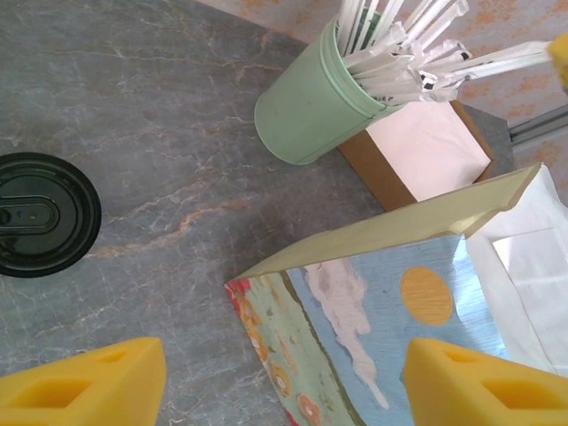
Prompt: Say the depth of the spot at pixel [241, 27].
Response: Around 0.482 m.

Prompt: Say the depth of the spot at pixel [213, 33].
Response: Around 0.458 m.

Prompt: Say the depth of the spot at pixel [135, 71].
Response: Around 0.395 m.

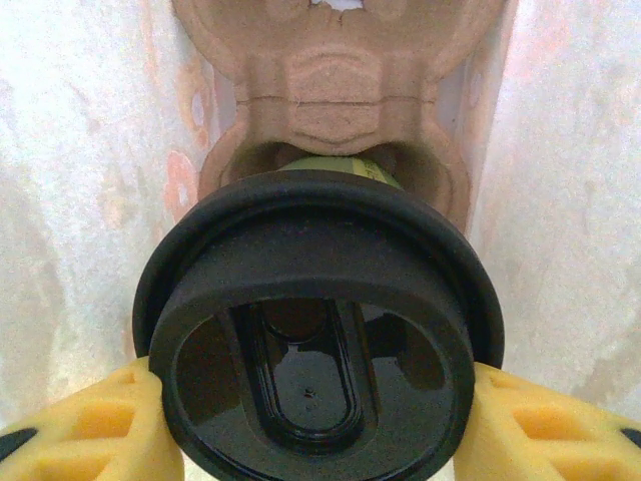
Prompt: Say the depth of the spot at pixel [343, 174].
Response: Around 0.082 m.

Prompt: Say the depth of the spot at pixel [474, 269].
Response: Around 0.082 m.

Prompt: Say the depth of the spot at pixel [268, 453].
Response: Around 0.083 m.

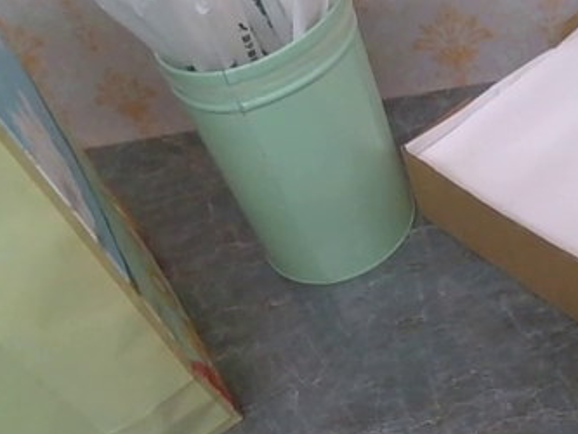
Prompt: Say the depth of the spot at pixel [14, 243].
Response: Around 0.269 m.

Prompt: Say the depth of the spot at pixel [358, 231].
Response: Around 0.401 m.

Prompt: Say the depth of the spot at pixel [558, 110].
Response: Around 0.390 m.

